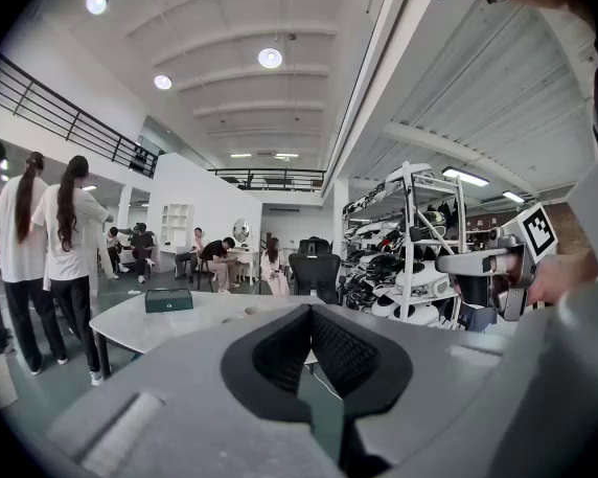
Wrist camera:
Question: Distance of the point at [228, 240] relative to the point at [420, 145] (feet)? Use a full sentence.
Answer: The direct distance between the point at [420, 145] and the point at [228, 240] works out to 12.6 ft.

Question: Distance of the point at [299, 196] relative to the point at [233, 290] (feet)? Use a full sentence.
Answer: The direct distance between the point at [233, 290] and the point at [299, 196] works out to 11.2 ft.

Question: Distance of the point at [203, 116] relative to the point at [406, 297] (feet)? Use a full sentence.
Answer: The direct distance between the point at [406, 297] and the point at [203, 116] works out to 26.5 ft.

